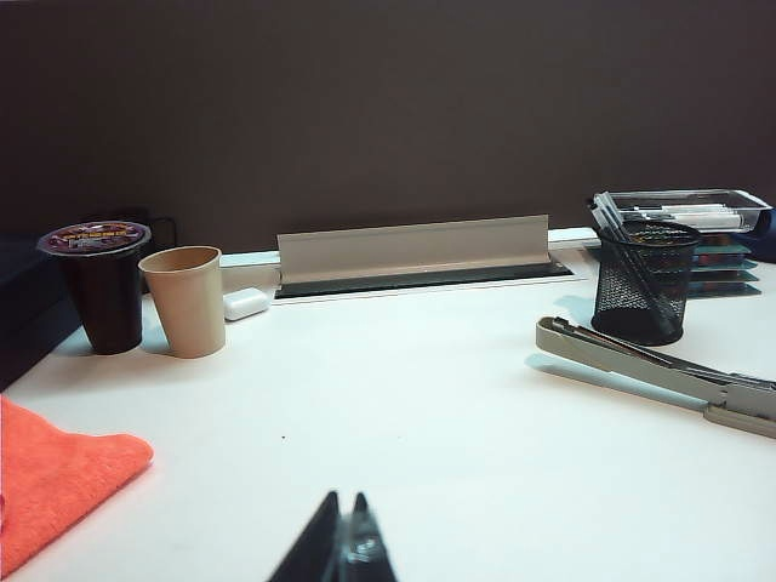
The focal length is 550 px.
how far away is the paper cup near [184, 300] from the camera in this shot
Answer:
50.1 cm
What is the longest dimension of the paper cup near [184, 300]?
Answer:
10.8 cm
Give me the range from the camera to the lidded dark cup near [101, 286].
Answer:
50.4 cm
